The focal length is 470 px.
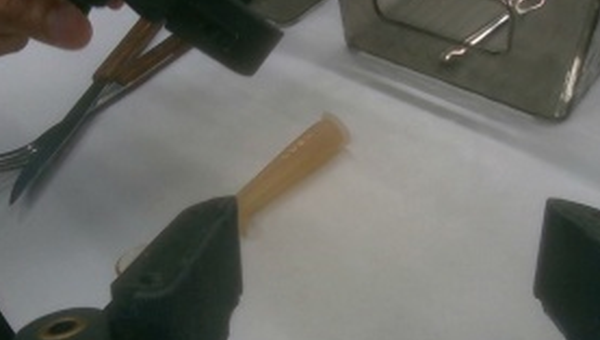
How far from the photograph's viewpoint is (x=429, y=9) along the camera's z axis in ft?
0.805

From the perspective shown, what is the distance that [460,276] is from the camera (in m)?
0.191

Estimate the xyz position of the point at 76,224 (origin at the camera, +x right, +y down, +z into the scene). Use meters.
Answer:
(-0.117, 0.029, 0.259)

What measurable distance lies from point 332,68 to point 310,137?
0.240 ft

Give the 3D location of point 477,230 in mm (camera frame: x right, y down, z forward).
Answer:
(80, 27, 204)

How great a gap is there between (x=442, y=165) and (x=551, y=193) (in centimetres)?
5.3

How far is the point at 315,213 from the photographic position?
0.230 meters

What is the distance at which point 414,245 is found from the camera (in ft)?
0.676

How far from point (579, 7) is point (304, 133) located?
142 millimetres

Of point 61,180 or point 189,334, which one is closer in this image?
point 189,334

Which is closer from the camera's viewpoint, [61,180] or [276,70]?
[61,180]

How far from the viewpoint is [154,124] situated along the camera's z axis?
0.993ft

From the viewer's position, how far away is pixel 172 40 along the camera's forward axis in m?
0.355

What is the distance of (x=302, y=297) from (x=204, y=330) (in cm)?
12.4

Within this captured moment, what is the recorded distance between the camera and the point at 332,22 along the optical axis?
0.342m

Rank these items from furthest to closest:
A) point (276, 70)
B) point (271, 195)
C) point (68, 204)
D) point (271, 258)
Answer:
point (276, 70) > point (68, 204) > point (271, 195) > point (271, 258)

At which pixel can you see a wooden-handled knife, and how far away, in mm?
(70, 135), 307 mm

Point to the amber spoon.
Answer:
[293, 167]

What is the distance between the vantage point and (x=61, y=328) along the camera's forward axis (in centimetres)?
6.9
